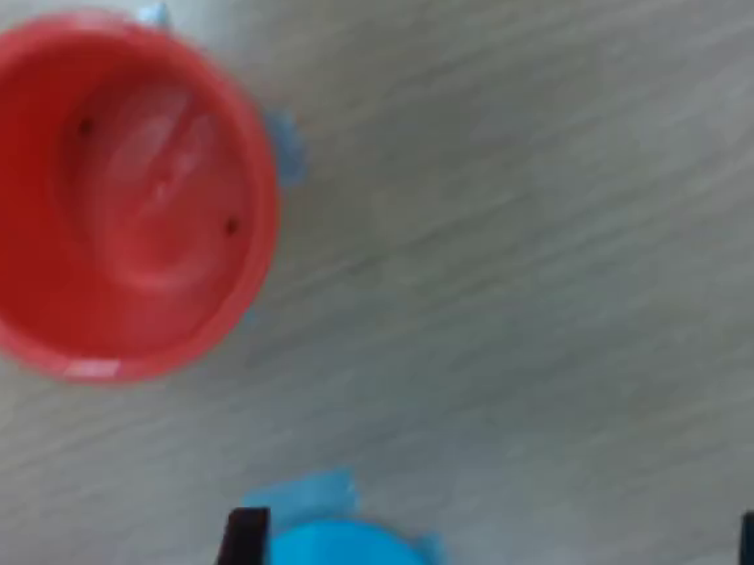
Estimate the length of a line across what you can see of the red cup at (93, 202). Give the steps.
Physical size ≈ 9.7 cm
Endpoints: (0, 347), (193, 48)
Size in pixels = sqrt((193 - 0)^2 + (347 - 48)^2) = 356 px
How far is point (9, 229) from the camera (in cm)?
24.6
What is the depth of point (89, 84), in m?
0.260
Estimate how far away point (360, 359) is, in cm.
29.6
